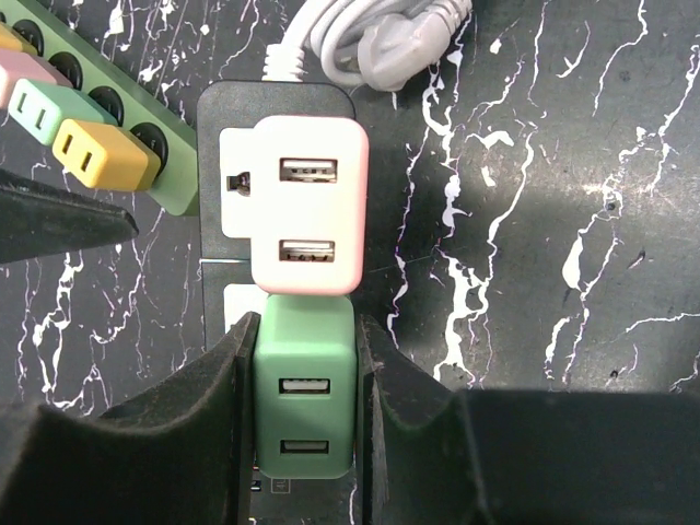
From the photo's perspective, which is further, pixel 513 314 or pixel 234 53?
pixel 234 53

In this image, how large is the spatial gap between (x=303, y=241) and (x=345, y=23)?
13.7 centimetres

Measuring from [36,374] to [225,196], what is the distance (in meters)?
0.38

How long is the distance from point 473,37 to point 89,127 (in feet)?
0.73

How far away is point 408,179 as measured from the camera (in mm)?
276

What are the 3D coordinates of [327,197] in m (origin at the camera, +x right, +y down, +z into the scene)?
(-0.005, -0.014, 0.100)

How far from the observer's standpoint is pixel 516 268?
0.26 meters

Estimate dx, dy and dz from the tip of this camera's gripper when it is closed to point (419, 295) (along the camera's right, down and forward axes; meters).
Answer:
(0.054, 0.001, 0.133)

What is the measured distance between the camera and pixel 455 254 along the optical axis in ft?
0.89

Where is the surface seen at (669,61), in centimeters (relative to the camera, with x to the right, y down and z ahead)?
(15.0, -9.4, 22.7)

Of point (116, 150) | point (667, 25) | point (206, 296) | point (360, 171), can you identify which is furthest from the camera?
point (116, 150)

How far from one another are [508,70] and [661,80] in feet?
0.23

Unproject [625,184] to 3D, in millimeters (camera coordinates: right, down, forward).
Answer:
(136, -39, 239)

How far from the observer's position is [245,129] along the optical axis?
0.14 metres

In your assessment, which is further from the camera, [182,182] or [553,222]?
[182,182]

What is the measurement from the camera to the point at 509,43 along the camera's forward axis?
25.0 centimetres

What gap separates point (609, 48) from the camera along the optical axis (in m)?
0.23

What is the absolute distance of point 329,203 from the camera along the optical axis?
0.10 metres

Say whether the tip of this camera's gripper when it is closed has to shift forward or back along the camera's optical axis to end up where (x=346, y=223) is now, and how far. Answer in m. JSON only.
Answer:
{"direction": "back", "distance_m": 0.047}

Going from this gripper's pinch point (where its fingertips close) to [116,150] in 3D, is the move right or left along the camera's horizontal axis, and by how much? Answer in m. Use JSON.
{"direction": "left", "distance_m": 0.121}

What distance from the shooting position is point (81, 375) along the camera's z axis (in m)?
0.39

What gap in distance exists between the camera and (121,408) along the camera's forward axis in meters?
0.07

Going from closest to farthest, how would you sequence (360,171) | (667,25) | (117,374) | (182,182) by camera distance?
(360,171) → (667,25) → (182,182) → (117,374)

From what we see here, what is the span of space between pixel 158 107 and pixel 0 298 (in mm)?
256

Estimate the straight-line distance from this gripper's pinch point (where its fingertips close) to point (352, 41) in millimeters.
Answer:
131

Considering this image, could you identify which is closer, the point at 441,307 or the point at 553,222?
the point at 553,222
